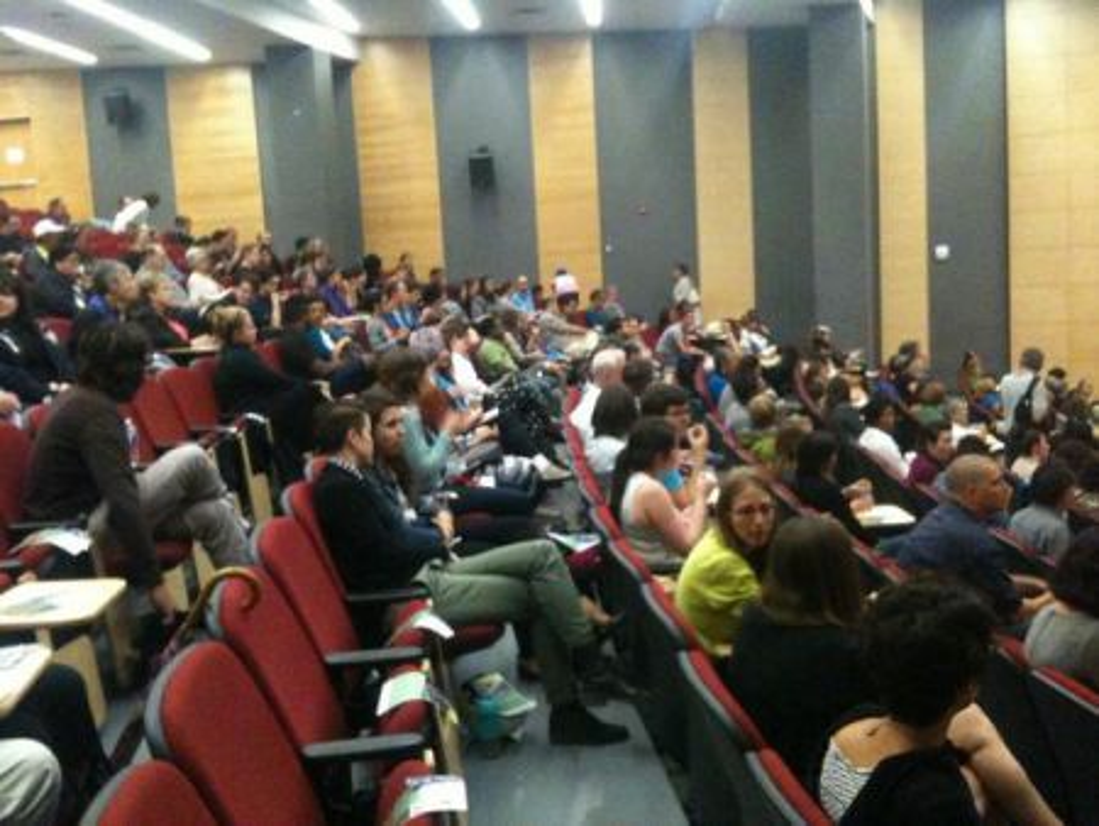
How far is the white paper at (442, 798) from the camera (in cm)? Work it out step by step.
Endpoints: (408, 801), (468, 801)
Real span: about 10.7 cm
Span in the image = 468 - 408 = 60 px
Focal length: about 1260 px
Depth = focal length * real span / span in the image = 1260 * 10.7 / 60 = 224.7 cm
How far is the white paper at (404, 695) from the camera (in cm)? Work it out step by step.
Endpoints: (377, 700), (428, 681)
Real span: about 11.7 cm
Span in the image = sqrt((428 - 377)^2 + (700 - 681)^2) = 54 px
Depth = focal length * real span / span in the image = 1260 * 11.7 / 54 = 273.0 cm
